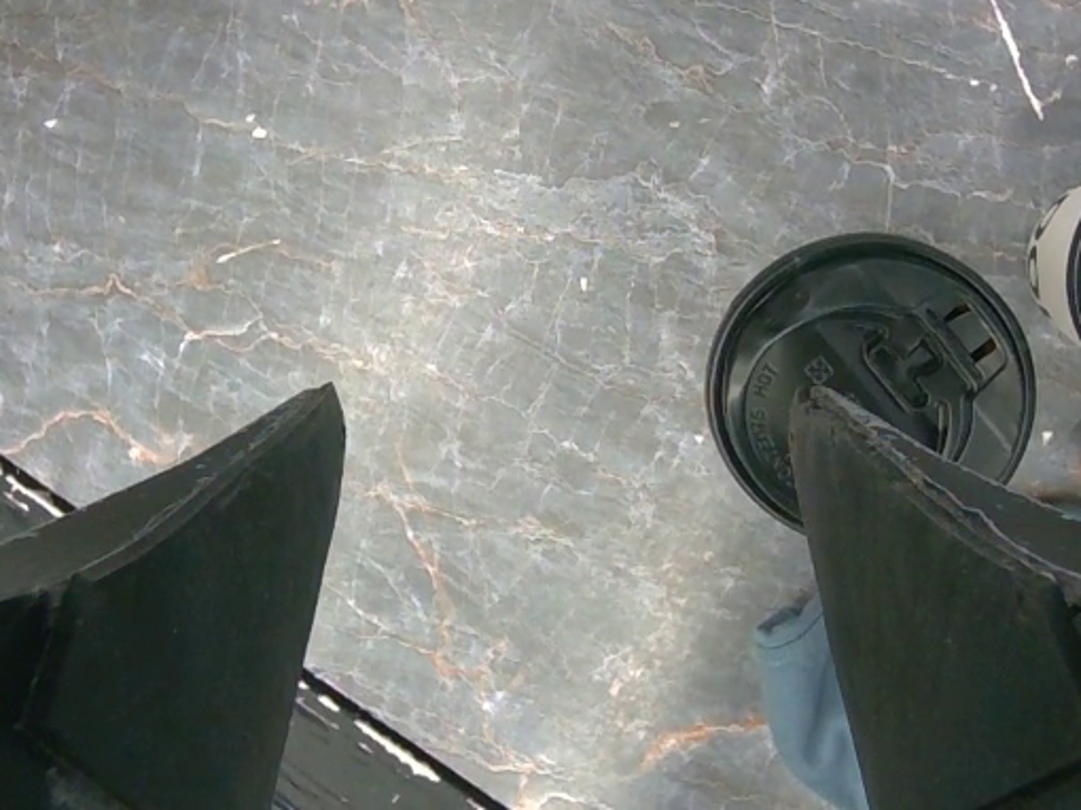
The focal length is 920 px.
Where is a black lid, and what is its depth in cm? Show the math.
Pixel: (867, 321)
Edges: (709, 404), (1022, 336)
Span in pixels = √((1022 - 709)² + (404 - 336)²) = 320 px
Actual span ≈ 8.6 cm
Depth = focal length · actual span / span in pixels = 920 · 8.6 / 320 = 24.7 cm
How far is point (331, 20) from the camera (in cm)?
39.9
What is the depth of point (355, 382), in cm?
41.1
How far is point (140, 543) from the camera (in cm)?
8.3
